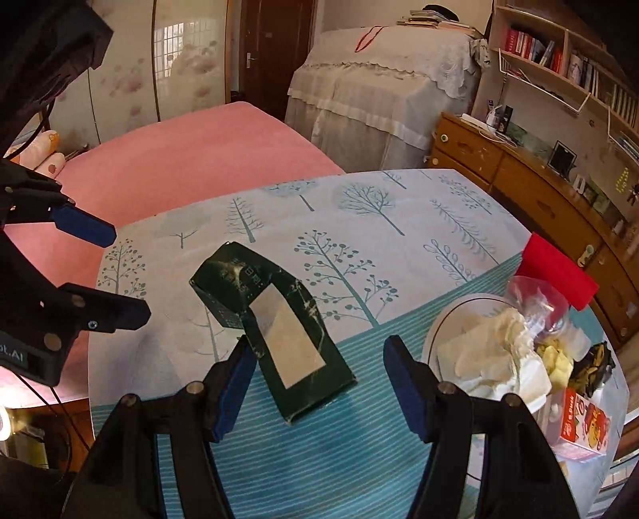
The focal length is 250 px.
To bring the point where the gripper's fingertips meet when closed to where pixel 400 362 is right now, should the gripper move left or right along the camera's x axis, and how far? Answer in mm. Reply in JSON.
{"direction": "right", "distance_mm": 33}

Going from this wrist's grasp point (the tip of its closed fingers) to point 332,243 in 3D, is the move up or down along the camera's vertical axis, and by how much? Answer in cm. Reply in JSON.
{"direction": "up", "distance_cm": 7.0}

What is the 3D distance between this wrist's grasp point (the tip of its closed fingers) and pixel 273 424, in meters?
0.070

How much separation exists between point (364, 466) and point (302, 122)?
2.004 metres

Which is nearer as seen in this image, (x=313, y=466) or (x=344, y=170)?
(x=313, y=466)

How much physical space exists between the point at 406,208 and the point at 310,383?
0.964 feet

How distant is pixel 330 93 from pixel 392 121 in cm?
60.2

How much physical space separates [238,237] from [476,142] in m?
0.959

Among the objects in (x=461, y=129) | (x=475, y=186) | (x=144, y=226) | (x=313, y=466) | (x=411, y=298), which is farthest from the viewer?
(x=461, y=129)

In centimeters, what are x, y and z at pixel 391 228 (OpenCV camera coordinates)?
(8.6, -5.6, 28.0)

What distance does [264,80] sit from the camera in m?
2.137

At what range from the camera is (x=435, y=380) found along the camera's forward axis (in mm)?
79

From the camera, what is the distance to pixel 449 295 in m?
0.220

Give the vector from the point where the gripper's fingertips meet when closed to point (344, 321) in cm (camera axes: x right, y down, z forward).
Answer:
(1.8, 0.1, 6.5)

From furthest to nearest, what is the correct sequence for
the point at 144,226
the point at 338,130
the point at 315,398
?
1. the point at 338,130
2. the point at 144,226
3. the point at 315,398

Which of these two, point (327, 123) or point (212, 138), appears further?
point (327, 123)

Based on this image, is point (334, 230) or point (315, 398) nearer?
point (315, 398)

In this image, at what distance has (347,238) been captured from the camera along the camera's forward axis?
26.0 centimetres

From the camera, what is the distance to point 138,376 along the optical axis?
0.142 metres

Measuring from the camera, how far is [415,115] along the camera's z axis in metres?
0.879

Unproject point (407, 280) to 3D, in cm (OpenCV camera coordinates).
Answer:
(8.6, 0.5, 22.9)

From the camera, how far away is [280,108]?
94.66 inches

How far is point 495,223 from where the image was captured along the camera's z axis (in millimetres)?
326

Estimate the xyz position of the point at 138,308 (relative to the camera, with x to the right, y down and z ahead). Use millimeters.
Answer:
(-90, 16, 96)

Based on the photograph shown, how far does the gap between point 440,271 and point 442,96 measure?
1.102 m

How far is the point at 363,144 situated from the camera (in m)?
1.182
